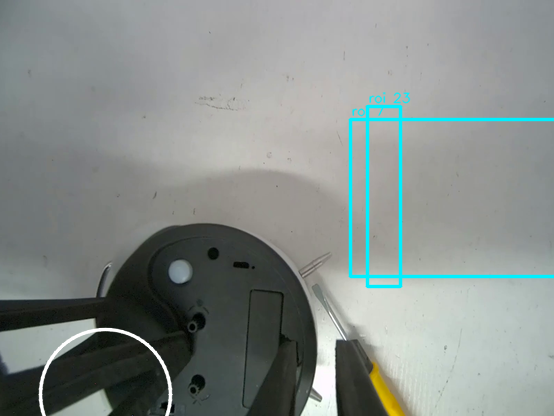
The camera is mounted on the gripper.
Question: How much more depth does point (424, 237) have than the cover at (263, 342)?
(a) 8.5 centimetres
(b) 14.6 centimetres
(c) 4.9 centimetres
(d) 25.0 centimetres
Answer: c

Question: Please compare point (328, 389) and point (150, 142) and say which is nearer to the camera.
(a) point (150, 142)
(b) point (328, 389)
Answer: b

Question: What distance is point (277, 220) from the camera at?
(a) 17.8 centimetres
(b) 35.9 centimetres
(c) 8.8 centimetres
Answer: a

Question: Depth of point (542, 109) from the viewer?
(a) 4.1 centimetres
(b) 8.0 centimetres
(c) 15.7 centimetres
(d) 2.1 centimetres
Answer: c

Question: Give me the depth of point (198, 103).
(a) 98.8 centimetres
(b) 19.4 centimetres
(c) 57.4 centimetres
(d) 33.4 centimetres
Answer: b

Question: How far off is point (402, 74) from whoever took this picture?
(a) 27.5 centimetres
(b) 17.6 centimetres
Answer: b

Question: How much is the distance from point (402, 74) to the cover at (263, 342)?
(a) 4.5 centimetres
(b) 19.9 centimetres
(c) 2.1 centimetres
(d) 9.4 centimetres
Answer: b

